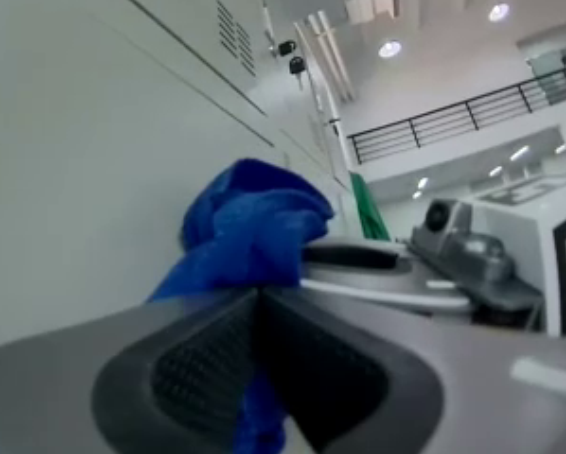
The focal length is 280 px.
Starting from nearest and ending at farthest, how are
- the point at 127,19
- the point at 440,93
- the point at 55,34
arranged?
the point at 55,34
the point at 127,19
the point at 440,93

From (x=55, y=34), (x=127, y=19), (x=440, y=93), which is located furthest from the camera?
(x=440, y=93)

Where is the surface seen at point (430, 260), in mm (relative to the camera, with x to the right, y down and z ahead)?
(82, 21, 158)

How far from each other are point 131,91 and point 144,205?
0.05 metres

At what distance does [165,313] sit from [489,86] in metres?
6.90

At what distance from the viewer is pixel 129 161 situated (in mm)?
105

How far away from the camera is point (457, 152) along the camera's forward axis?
5555 millimetres

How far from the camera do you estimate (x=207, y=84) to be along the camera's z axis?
17.2 centimetres

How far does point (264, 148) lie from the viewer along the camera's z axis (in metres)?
0.25

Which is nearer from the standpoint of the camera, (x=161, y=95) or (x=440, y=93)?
(x=161, y=95)

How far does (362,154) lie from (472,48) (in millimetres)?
3266

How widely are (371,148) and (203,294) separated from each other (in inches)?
259.53

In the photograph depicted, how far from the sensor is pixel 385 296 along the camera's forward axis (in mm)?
120

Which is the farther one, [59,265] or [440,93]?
[440,93]

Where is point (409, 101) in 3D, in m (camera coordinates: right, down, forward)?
(2.754, -2.514, 5.435)

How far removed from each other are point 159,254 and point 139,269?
13 millimetres

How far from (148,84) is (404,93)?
645.5 centimetres

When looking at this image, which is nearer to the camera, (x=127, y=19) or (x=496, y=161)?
(x=127, y=19)

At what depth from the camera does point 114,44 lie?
9.7 centimetres

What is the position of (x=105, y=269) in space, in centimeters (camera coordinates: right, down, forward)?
(-6.0, 1.7, 9.0)

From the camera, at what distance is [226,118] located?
0.19 meters

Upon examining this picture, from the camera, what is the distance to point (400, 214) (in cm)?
652.3

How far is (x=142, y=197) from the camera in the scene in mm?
110
